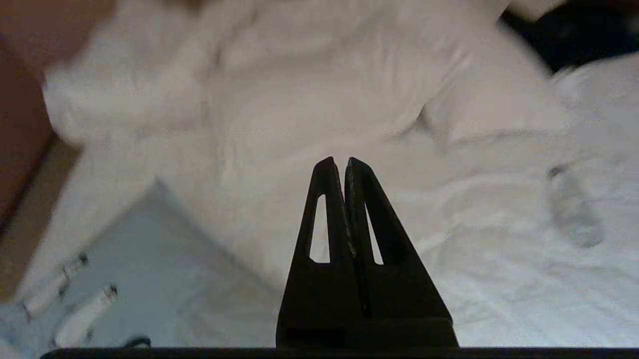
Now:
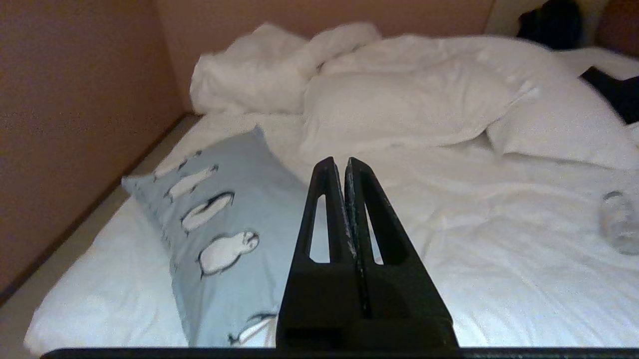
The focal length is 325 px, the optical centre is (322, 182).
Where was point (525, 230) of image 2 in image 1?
[489, 241]
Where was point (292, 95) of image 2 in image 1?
[193, 105]
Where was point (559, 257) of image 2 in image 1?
[527, 270]
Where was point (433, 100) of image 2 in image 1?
[362, 90]
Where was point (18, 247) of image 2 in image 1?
out of view
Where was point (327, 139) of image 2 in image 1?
[250, 162]
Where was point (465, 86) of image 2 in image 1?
[394, 65]
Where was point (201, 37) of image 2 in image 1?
[48, 16]
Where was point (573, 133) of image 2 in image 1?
[511, 103]
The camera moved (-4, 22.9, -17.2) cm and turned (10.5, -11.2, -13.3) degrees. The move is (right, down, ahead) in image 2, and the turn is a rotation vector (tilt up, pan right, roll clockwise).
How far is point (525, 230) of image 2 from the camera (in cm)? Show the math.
Match in image 1: (489, 241)
Lens distortion: small
Corrected for the turn = (489, 241) rotated by (-10.5, 11.2, 13.3) degrees = (564, 372)
Parallax in y = 372 − 230 = 142 px
Pixels from centre = 372 − 182 = 190 px
Depth = (focal length × move down − pixels from centre × move ahead) / parallax = (325 × 22.9 − 190 × (-17.2)) / 142 = (7442.5 − (-3268)) / 142 = 10710.5 / 142 = 75.4 cm
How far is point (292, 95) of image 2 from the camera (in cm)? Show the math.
Match in image 1: (193, 105)
Lens distortion: small
Corrected for the turn = (193, 105) rotated by (-10.5, 11.2, 13.3) degrees = (277, 150)
Parallax in y = 150 − 95 = 55 px
Pixels from centre = 150 − 182 = -32 px
Depth = (focal length × move down − pixels from centre × move ahead) / parallax = (325 × 22.9 − (-32) × (-17.2)) / 55 = (7442.5 − 550.4) / 55 = 6892.1 / 55 = 125.3 cm
